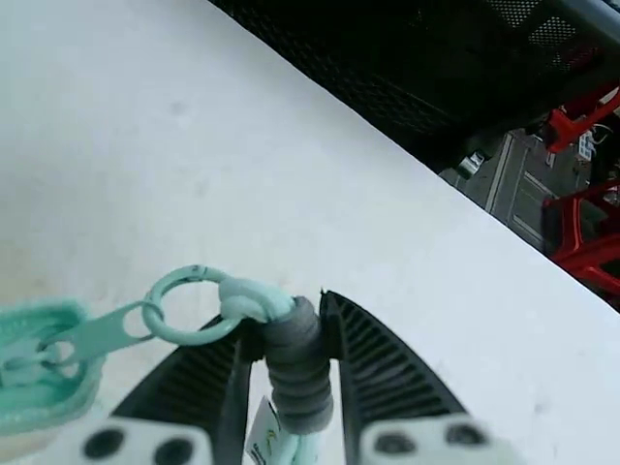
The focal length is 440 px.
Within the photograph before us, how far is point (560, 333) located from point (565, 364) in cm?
2.9

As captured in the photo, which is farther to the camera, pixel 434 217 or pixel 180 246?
pixel 434 217

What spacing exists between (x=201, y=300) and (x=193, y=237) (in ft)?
0.157

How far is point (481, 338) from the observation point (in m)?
0.393

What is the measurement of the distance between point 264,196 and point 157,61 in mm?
142

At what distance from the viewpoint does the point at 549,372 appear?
0.409m

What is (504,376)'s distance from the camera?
0.387m

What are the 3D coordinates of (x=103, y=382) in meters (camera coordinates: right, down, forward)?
(-0.134, 0.092, 0.271)

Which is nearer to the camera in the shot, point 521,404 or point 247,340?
point 247,340

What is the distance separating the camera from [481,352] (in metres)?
0.388

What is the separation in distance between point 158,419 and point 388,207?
0.340m

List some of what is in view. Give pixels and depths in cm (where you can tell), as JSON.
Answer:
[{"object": "mint strap", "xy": [296, 373], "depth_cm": 12.5}, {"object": "ring", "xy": [184, 304]}]

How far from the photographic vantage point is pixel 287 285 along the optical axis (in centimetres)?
34.0

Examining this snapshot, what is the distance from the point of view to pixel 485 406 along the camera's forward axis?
1.214ft

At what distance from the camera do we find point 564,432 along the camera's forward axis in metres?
0.392

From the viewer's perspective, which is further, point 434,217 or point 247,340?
point 434,217

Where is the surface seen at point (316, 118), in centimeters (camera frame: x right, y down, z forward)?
(-0.3, -10.6, 40.4)

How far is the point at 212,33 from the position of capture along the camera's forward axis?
0.391 m
